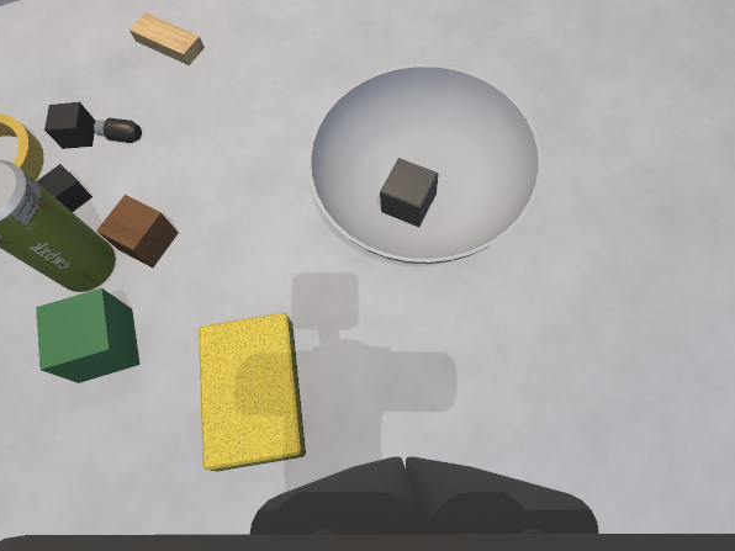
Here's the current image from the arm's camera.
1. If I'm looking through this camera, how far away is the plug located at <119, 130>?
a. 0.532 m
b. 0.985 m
a
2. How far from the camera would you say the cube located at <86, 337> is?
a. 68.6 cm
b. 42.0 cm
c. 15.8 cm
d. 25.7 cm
b
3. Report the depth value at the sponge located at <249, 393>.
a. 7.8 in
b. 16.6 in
b
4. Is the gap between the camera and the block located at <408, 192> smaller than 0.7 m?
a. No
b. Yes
b
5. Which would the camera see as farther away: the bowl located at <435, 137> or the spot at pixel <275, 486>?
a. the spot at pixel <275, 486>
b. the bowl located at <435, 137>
b
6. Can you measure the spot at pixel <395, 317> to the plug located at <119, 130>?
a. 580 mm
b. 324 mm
b
